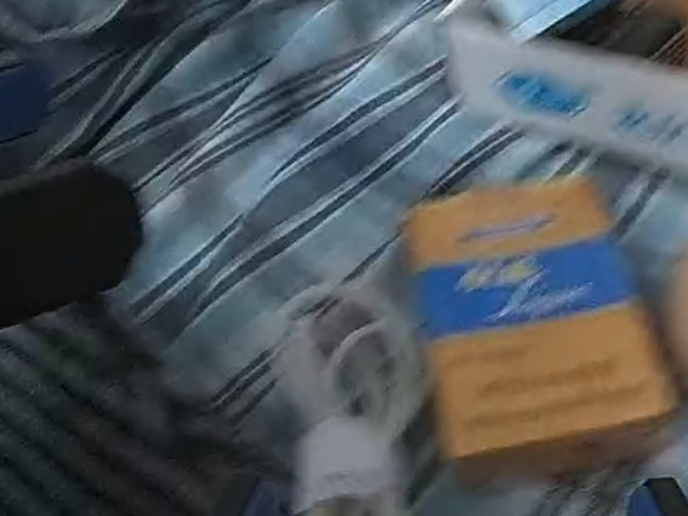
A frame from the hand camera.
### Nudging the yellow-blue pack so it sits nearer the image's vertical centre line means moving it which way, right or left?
left

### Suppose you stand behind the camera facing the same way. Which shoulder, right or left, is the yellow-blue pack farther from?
left

